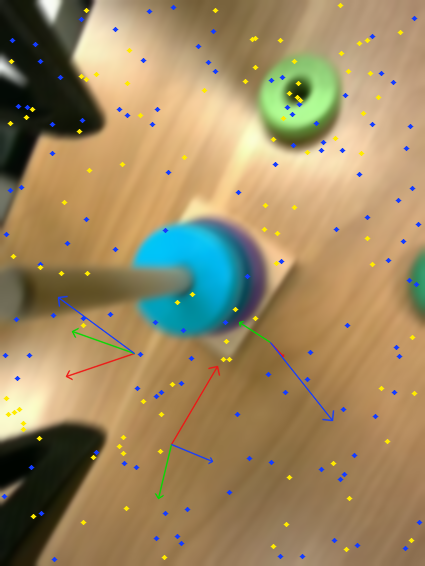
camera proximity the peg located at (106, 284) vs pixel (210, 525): peg located at (106, 284)
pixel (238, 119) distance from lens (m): 0.25
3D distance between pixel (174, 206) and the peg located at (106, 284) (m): 0.17
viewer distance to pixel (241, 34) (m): 0.25
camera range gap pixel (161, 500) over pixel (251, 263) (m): 0.08
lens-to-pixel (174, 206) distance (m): 0.27
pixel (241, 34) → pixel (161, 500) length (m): 0.37
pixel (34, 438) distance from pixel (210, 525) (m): 0.24
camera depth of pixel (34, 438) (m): 0.09
